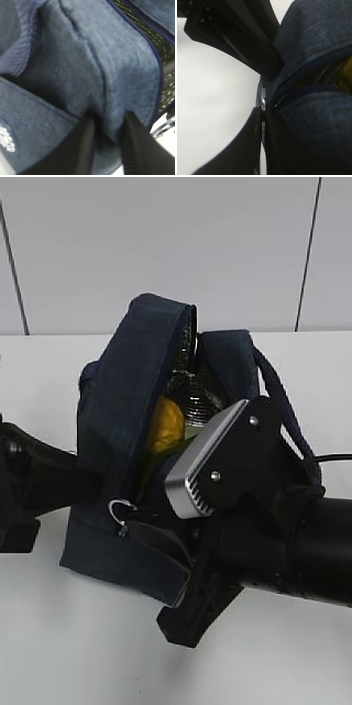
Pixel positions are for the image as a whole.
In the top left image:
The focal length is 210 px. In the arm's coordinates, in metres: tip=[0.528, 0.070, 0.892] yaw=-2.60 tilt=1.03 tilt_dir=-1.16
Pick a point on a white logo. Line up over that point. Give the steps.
White logo: pixel (0, 132)
Where the gripper would land: (109, 127)
Error right in the picture: about -0.070 m
Error up in the picture: about 0.011 m, after correcting for the viewing angle (in raw pixels, the point is below the landing spot)
Picture right, in the arm's axes = (cos(yaw), sin(yaw)) = (cos(-2.60), sin(-2.60)) = (-0.857, -0.516)
Picture up, in the arm's axes = (-sin(yaw), cos(yaw)) = (0.516, -0.857)
Move = error right * picture right + error up * picture up = -0.070 * (-0.857, -0.516) + 0.011 * (0.516, -0.857) = (0.066, 0.027) m
Target = tip + move = (0.528, 0.070) + (0.066, 0.027) = (0.594, 0.097) m
Distance to move = sqrt(0.066^2 + 0.027^2) = 0.071 m
Already lined up (within 0.02 m)? 0.071 >= 0.02, so no
